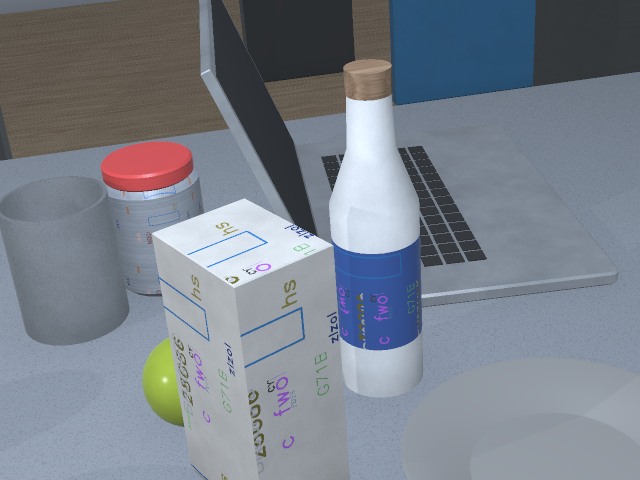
Q1. Has the box at 255,345 got more than 40 cm of space between it and the camera?
A1. yes

Q2. What's the z-distance of the spot at pixel 393,255 from the camera? Measure in cm. Tell me briefly.
A2. Estimated at 62.2 cm.

Q3. What's the z-distance of the mug at 64,259 from the camera? Measure in cm. Tell me briefly.
A3. Around 72.8 cm.

